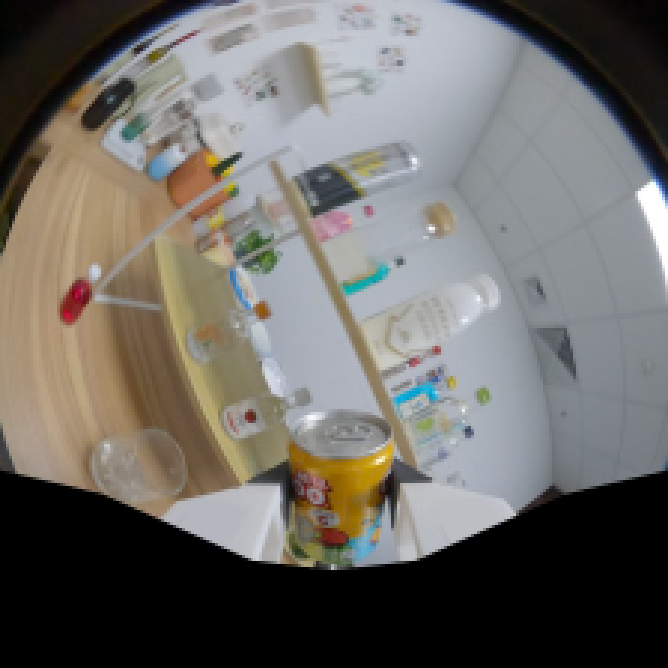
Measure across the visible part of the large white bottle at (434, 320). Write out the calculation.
Real size ≈ 4.7 cm
Endpoints: (420, 292), (443, 338)
Size in the image = √((443 - 420)² + (338 - 292)²) = 51 px
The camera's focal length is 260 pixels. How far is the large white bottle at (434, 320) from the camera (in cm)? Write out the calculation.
Depth = focal length × real size / size in the image = 260 × 4.7 / 51 = 24.0 cm
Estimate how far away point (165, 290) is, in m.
0.237
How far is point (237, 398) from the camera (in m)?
0.302
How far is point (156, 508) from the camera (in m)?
0.218
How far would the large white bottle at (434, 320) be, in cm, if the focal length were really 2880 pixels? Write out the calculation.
Depth = focal length × real size / size in the image = 2880 × 4.7 / 51 = 265.4 cm
